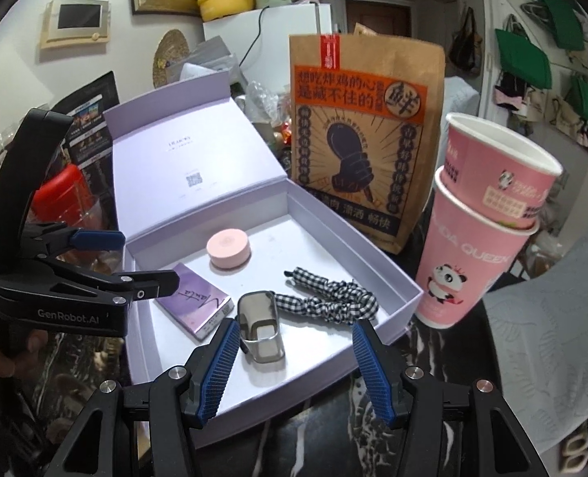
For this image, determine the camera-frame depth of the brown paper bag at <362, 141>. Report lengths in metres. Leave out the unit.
0.233

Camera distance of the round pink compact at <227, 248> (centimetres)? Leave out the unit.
27.5

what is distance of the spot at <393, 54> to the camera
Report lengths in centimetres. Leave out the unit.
15.8

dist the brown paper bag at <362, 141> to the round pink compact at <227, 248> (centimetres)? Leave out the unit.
18.4

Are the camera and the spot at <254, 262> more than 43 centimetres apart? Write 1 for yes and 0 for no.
0

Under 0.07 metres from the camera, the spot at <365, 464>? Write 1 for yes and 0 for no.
0

